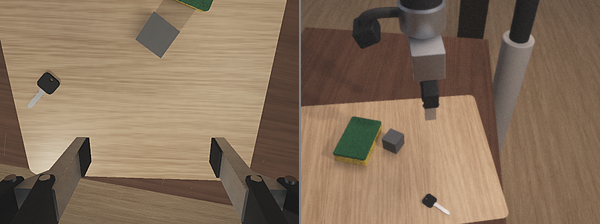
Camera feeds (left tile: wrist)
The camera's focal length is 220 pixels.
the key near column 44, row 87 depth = 26.1 cm.
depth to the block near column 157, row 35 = 20.9 cm.
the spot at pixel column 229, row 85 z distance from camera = 25.6 cm.
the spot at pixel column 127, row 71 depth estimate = 25.4 cm.
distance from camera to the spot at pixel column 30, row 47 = 24.7 cm.
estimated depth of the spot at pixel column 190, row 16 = 23.0 cm.
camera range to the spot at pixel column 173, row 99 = 26.5 cm.
